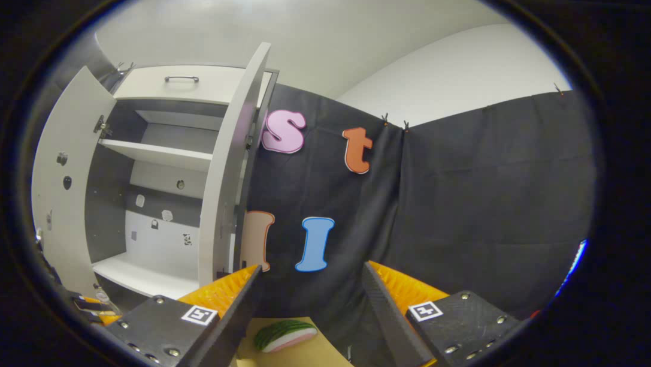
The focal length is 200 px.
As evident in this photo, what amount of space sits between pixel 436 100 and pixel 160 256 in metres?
1.729

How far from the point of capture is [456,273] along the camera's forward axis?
1.939 feet

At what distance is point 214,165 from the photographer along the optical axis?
0.550 ft

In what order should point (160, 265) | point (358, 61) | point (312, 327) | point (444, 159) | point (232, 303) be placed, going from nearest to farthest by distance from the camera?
point (232, 303) < point (160, 265) < point (312, 327) < point (444, 159) < point (358, 61)

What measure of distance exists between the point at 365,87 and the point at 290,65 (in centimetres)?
81.4

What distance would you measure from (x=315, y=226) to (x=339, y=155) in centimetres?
40.2

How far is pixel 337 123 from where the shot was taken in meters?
0.946

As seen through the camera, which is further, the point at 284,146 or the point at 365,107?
the point at 365,107

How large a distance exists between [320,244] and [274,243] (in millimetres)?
214

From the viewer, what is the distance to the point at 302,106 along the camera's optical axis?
0.887 meters

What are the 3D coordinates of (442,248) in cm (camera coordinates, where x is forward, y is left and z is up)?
(70.2, -52.8, -32.3)

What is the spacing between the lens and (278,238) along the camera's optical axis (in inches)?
30.94

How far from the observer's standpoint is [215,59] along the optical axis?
4.273ft

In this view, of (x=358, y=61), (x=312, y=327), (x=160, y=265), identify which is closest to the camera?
(x=160, y=265)

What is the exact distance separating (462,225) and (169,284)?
45.24 inches

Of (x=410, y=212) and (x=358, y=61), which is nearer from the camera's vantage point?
(x=410, y=212)

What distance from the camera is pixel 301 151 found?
852 mm

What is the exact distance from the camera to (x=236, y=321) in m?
0.070

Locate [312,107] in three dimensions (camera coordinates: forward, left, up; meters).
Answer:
(0.909, 0.061, 0.442)

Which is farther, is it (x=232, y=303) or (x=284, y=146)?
(x=284, y=146)

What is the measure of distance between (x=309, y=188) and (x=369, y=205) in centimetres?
33.6

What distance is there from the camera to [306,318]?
2.616ft

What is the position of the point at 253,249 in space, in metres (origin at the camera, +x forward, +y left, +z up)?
(0.737, 0.307, -0.320)
